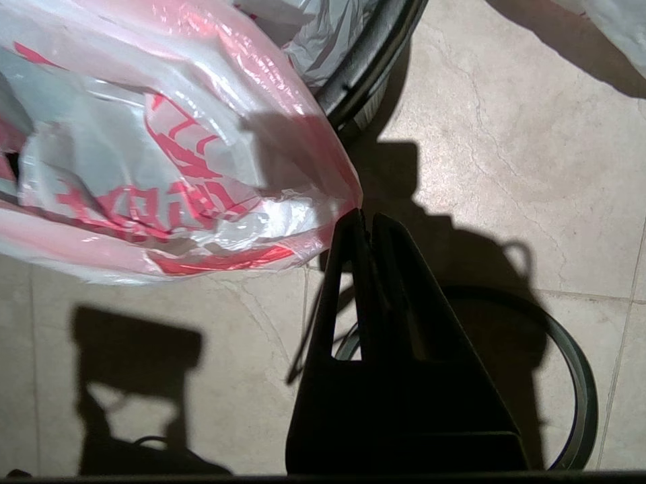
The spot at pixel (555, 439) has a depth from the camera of 41.7 cm.
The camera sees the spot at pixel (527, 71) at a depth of 37.4 cm.
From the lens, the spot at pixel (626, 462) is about 42.0 cm away.
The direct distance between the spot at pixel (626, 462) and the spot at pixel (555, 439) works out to 7.9 cm.
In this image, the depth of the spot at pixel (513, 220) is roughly 39.5 cm.
